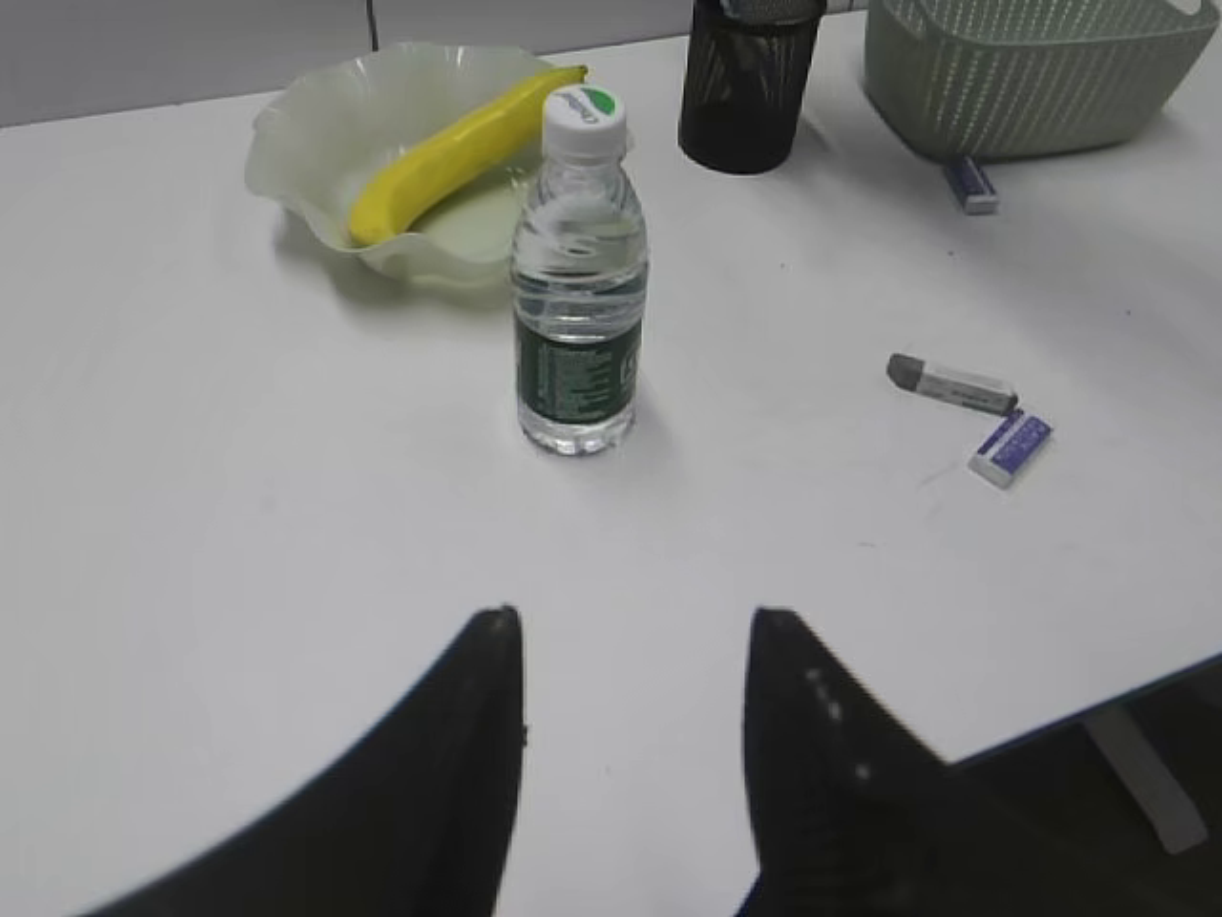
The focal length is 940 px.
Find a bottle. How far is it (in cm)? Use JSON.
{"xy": [579, 268], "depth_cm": 36.8}
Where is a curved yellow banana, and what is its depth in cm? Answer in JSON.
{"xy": [499, 128], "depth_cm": 54.7}
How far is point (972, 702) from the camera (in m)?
0.380
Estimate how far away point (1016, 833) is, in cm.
7.2
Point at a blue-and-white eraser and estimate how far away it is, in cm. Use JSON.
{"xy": [1024, 434], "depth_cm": 46.4}
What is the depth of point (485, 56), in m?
0.591
